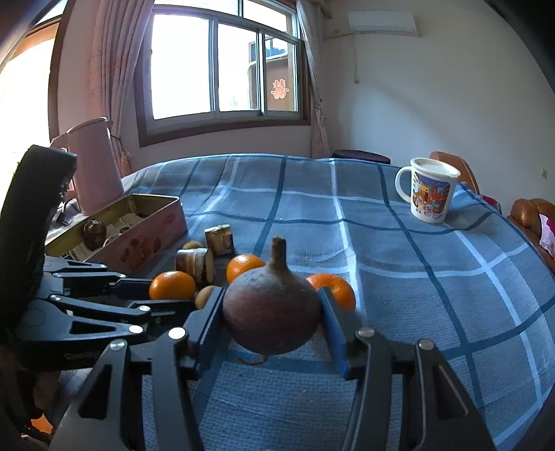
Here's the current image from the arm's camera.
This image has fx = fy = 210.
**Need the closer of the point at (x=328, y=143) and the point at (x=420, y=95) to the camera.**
The point at (x=420, y=95).

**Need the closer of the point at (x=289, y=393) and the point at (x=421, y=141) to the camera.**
The point at (x=289, y=393).

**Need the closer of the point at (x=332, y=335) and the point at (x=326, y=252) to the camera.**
The point at (x=332, y=335).

